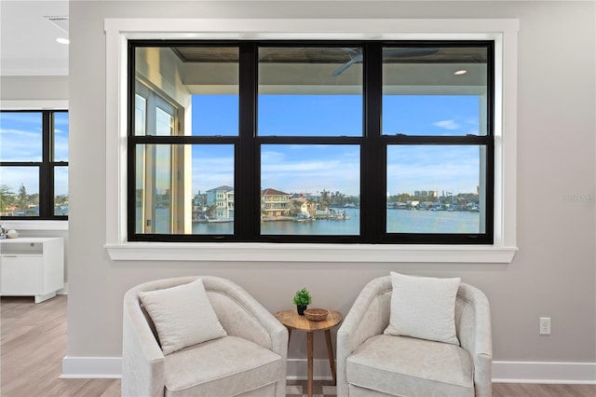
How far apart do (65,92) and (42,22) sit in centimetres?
142

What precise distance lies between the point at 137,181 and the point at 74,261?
27.6 inches

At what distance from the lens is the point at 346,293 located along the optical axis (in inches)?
104

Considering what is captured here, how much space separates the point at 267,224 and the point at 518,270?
1.80 m

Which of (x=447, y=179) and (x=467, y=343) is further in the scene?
(x=447, y=179)

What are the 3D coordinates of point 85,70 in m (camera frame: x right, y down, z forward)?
(-1.48, -0.89, 2.61)

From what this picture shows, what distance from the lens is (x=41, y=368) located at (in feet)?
9.01

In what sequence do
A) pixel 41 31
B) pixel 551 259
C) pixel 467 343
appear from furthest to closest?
pixel 41 31, pixel 551 259, pixel 467 343

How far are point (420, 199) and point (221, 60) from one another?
1807 mm

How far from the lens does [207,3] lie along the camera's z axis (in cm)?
261

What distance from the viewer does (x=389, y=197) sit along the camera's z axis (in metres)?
2.76

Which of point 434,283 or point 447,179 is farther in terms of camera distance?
point 447,179

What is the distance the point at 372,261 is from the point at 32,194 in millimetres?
4734

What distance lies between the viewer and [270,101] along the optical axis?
2.78 meters

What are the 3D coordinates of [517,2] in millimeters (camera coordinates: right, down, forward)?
(1517, -1356, 2590)

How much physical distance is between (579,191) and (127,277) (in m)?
3.22

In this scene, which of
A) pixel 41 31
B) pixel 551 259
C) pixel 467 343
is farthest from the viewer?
pixel 41 31

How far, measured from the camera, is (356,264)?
2646 mm

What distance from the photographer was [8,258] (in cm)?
447

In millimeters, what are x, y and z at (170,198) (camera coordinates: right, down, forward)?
(-950, -3, 2797)

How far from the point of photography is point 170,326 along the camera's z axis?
2080 millimetres

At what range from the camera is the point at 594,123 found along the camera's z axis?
8.48ft

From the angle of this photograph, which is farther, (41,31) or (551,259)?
(41,31)
